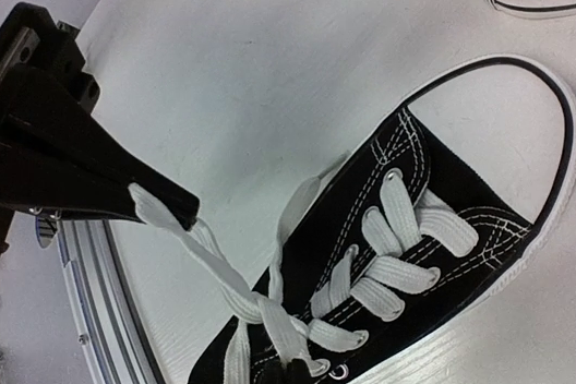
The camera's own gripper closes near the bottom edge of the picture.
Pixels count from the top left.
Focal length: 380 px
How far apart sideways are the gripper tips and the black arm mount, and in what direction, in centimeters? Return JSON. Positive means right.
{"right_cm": -9.1}

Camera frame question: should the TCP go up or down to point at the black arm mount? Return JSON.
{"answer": "up"}

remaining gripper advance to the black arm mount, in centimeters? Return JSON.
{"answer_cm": 4.0}

